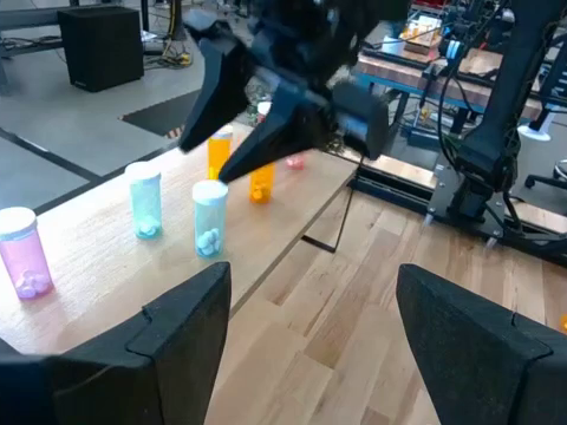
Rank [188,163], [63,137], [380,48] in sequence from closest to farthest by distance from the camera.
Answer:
[188,163]
[380,48]
[63,137]

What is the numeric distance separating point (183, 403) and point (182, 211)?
30.2cm

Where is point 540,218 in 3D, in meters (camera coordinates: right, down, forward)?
(0.462, 0.012, 0.677)

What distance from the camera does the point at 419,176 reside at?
785mm

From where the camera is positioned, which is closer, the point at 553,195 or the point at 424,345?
the point at 424,345

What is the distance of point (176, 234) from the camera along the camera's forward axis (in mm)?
333

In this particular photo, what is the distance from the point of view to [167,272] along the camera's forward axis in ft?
0.967

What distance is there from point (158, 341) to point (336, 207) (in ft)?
2.031

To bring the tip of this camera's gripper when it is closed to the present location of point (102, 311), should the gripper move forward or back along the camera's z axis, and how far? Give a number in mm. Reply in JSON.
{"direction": "forward", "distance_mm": 149}

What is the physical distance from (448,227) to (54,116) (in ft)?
9.118

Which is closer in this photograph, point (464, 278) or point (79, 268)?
point (79, 268)

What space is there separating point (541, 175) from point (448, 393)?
3.072 meters

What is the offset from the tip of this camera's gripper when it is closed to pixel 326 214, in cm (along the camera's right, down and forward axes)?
(6.1, -1.7, 53.6)

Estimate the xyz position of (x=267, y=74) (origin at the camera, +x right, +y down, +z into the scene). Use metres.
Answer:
(-0.012, -0.102, 0.285)

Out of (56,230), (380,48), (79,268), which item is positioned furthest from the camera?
(380,48)

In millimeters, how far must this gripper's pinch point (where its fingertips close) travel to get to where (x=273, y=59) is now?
207

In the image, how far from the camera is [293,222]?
368 millimetres

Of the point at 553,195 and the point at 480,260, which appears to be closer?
the point at 480,260

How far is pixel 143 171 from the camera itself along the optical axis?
298 mm

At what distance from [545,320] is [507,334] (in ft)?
1.815

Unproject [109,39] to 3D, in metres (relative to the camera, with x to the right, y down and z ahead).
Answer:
(-1.333, -1.325, 2.925)

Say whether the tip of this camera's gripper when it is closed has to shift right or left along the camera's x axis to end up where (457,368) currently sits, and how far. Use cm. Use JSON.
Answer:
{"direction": "right", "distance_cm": 2.5}

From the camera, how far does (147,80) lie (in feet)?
11.094

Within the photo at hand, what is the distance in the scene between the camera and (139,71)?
10.922ft

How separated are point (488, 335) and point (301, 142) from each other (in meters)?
0.237

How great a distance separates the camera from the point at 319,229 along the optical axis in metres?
0.608

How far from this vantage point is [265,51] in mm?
266
